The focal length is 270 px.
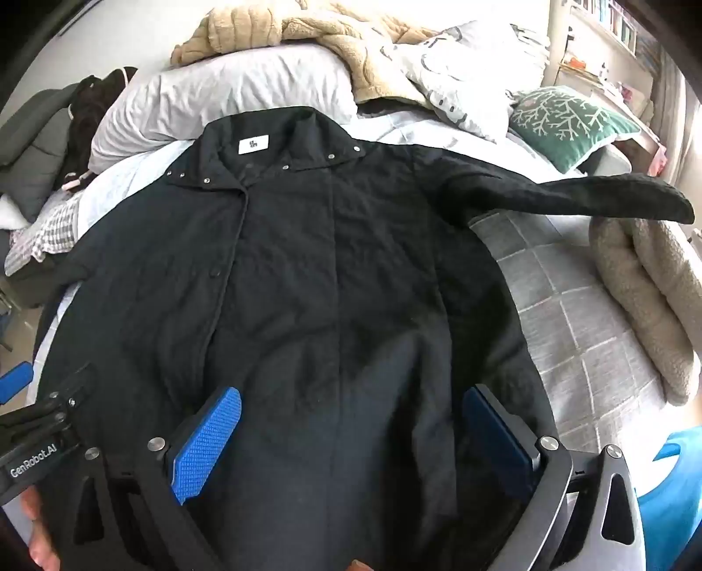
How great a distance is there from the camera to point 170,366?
0.189 meters

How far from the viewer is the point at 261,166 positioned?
35.7cm

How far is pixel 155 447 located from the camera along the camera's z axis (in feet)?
0.195

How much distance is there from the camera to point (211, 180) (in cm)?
35.8

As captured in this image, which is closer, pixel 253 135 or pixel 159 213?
pixel 159 213

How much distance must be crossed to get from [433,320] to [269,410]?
0.488 feet

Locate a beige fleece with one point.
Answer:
(649, 299)

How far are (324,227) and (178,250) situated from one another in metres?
0.184

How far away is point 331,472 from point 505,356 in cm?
15.7

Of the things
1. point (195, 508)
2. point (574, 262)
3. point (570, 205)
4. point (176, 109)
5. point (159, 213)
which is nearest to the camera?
point (195, 508)

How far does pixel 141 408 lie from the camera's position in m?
0.165

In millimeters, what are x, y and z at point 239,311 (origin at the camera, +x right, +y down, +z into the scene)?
(-101, 4, 226)

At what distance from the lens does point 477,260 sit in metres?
0.249

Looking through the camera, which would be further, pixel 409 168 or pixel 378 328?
pixel 409 168

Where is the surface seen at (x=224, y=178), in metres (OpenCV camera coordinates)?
(-0.201, -0.200, 0.352)

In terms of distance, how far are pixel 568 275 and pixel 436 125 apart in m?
0.470

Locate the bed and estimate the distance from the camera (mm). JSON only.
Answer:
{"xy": [582, 316], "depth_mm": 209}

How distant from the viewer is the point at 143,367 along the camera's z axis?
7.42 inches

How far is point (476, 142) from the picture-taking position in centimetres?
45.8
